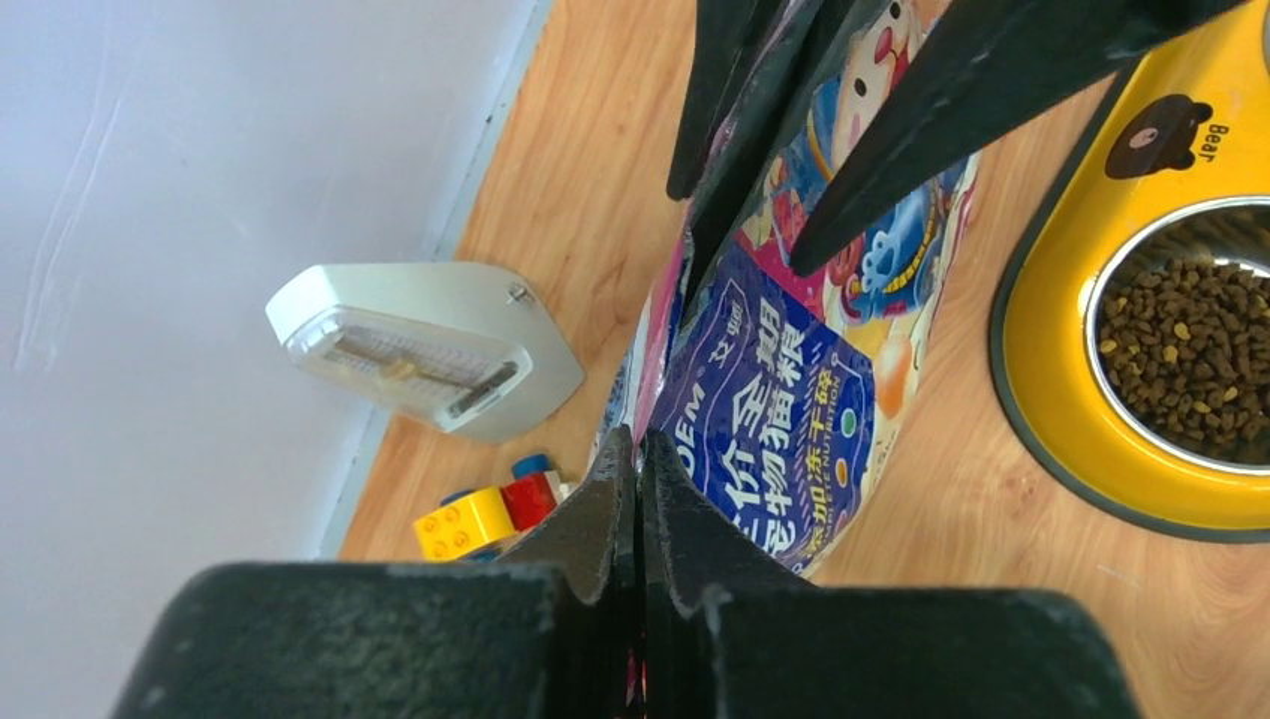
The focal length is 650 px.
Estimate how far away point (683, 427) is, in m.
0.162
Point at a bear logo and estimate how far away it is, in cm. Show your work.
Position in the image: (1152, 143)
Edge pixels: (1125, 128), (1193, 154)
Span in the image = sqrt((1193 - 1125)**2 + (154 - 128)**2) = 73 px
Actual span ~ 3.8 cm
Distance = focal length * actual span / span in the image = 650 * 3.8 / 73 = 33.8 cm
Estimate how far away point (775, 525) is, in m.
0.196
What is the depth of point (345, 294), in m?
0.306
